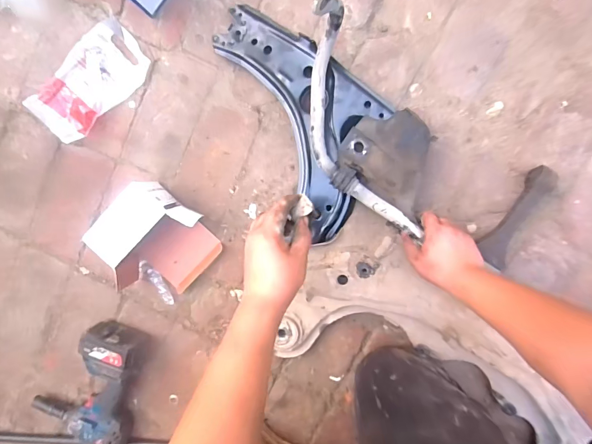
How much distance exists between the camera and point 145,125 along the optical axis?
2.334 feet

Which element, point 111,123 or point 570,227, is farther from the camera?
point 111,123

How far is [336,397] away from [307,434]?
0.10 m

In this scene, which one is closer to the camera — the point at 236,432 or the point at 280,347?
the point at 236,432

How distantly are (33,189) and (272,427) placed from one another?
68.0 cm

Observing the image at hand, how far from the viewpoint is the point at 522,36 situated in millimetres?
613

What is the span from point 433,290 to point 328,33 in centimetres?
45.8

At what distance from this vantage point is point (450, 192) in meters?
0.66

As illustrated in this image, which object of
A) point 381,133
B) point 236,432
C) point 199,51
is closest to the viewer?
point 236,432

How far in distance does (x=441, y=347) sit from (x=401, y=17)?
59.4 centimetres

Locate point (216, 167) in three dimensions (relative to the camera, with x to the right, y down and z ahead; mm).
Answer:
(-154, -105, 705)

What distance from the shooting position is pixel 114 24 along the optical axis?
0.68m

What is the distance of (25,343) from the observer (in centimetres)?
80.6

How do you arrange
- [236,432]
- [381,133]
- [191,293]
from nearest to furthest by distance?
1. [236,432]
2. [381,133]
3. [191,293]

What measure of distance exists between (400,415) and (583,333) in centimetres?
28.9

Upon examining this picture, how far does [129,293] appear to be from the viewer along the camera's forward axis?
0.77 meters

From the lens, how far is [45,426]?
0.82 metres

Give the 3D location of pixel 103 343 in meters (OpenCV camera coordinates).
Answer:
(-0.361, 0.228, 0.695)

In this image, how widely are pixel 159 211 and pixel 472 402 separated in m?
0.59

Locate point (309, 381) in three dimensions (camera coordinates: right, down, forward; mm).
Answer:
(29, 323, 736)

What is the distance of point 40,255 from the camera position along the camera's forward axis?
77.2cm

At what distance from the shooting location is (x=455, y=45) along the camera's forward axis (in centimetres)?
63.5
